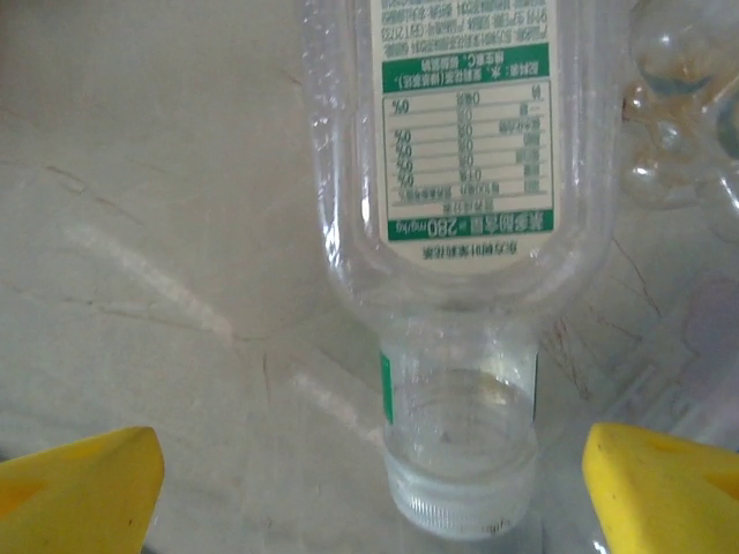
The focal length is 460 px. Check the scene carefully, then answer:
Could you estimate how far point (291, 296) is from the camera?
0.14 metres

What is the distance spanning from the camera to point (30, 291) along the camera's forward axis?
143 mm

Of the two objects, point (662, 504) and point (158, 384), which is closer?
point (662, 504)

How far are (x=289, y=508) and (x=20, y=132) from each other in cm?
14.6

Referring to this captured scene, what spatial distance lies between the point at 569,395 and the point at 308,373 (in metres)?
0.08

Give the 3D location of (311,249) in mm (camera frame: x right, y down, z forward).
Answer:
(-16, -9, 139)

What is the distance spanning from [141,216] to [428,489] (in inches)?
4.52

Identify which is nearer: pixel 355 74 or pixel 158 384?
pixel 355 74

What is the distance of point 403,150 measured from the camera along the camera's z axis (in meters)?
0.08

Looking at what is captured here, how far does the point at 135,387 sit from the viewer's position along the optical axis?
14.7cm

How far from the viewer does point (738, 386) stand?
0.14 metres

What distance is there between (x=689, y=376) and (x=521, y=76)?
123mm

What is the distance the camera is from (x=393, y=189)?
0.08m

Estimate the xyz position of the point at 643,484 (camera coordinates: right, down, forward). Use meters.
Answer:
(0.047, 0.034, 0.075)

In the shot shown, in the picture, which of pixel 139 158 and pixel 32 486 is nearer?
pixel 32 486

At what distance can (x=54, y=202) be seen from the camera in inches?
5.45

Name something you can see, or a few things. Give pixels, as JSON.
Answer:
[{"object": "clear green-labelled bottle", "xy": [462, 173]}]

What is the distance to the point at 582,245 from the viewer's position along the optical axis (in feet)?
0.27
